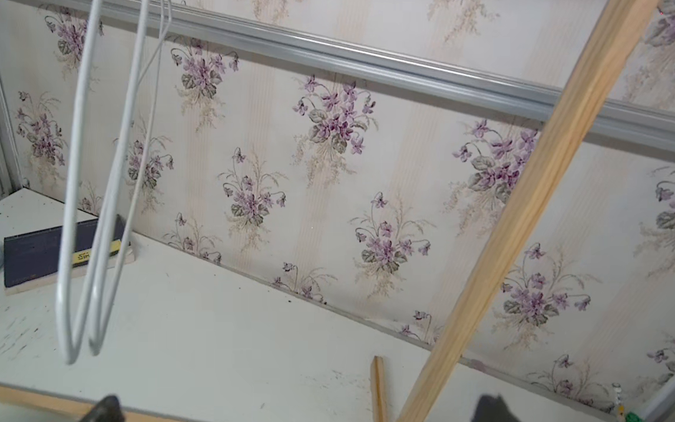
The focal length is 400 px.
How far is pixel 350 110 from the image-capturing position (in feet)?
1.813

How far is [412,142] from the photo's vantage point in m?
0.553

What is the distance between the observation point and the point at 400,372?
1.994ft

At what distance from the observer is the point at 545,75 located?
48.0 cm

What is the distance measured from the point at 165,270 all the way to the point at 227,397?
0.804 feet

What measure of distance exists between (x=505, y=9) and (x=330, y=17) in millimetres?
201

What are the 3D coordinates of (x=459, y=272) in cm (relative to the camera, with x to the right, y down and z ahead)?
(17.7, 8.3, 62.5)

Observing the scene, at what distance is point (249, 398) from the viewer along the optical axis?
0.518 m

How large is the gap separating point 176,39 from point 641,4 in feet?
1.782

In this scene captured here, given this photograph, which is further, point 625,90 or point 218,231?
point 218,231

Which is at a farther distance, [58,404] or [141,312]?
[141,312]

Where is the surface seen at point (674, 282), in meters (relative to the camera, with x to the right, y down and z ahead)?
(0.416, 0.081, 0.553)

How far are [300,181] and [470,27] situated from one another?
301mm

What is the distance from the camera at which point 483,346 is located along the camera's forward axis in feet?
2.200

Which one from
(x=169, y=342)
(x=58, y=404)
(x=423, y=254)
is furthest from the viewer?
(x=423, y=254)

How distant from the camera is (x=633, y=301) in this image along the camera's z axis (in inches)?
22.79

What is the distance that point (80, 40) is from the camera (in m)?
0.591

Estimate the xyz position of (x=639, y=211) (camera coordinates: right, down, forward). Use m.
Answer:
(0.359, -0.001, 0.524)

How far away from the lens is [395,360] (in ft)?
2.036

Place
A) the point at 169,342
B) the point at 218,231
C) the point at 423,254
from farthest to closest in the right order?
the point at 218,231, the point at 423,254, the point at 169,342

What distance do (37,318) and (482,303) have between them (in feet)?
1.913

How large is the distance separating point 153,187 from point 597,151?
0.668 meters

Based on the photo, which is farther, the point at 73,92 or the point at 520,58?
the point at 73,92
